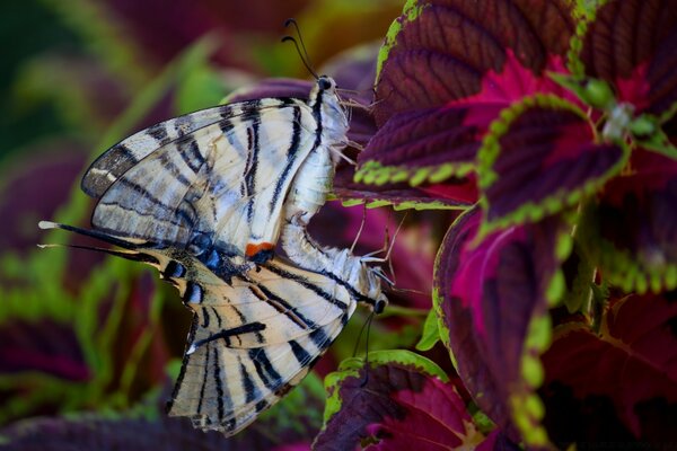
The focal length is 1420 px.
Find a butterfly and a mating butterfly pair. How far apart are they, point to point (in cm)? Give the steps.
Butterfly: pixel (253, 323), depth ≈ 27.3 cm
Mating butterfly pair: pixel (233, 239), depth ≈ 27.6 cm
Difference in the image plane ≈ 1.7 cm
Depth difference = 27.6 − 27.3 = 0.3 cm
Distance = √(difference in the image plane² + depth difference²) = √(1.7² + 0.3²) = 1.7 cm
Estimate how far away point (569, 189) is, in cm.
20.9
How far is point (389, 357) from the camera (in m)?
0.261
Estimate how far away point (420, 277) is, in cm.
35.4
